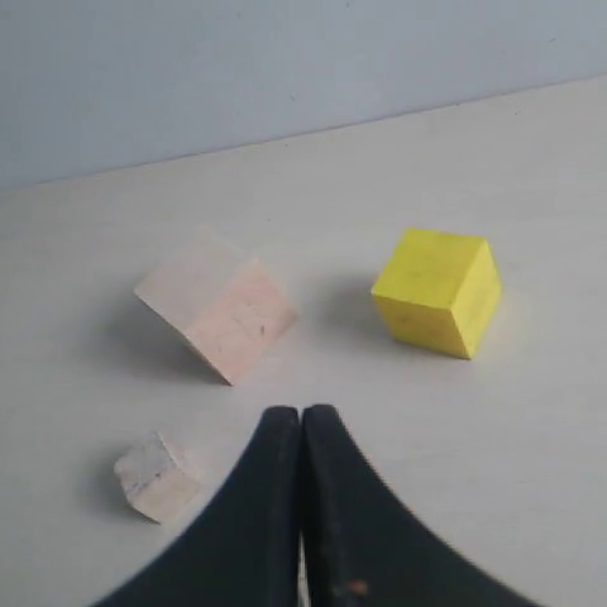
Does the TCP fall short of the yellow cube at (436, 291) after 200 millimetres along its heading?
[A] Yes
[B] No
[A] Yes
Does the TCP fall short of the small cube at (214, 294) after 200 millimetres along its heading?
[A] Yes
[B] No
[A] Yes
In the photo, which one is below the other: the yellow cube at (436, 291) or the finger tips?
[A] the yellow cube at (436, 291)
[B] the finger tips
[B] the finger tips
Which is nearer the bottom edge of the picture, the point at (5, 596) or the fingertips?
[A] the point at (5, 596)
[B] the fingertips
[A] the point at (5, 596)
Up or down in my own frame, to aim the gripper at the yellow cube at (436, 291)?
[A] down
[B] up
[A] down
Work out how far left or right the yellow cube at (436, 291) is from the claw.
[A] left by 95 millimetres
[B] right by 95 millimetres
[B] right by 95 millimetres
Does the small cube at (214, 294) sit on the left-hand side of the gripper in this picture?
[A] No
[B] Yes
[B] Yes
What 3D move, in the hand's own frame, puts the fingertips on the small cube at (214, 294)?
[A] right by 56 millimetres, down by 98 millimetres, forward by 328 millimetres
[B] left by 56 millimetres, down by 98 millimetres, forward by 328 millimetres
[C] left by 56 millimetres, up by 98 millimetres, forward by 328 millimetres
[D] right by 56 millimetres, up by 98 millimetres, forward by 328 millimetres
[B] left by 56 millimetres, down by 98 millimetres, forward by 328 millimetres
